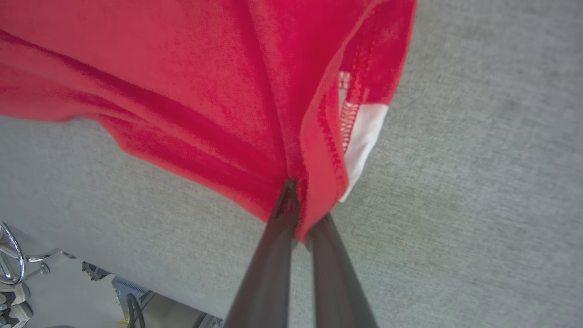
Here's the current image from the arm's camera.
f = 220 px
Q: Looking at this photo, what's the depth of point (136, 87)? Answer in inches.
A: 3.8 in.
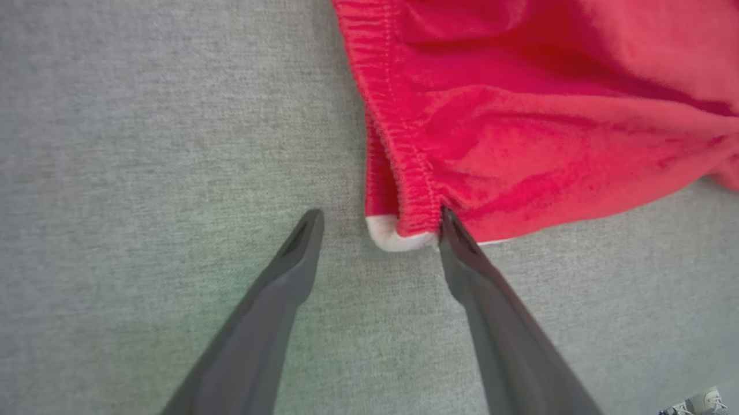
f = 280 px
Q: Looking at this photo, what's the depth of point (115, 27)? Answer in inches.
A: 3.4 in.
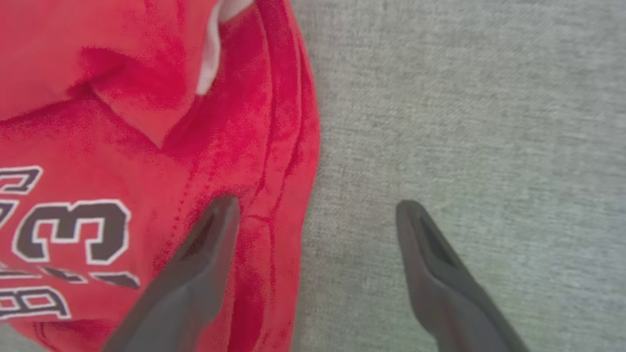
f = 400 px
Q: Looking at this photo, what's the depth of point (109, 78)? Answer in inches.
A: 4.1 in.
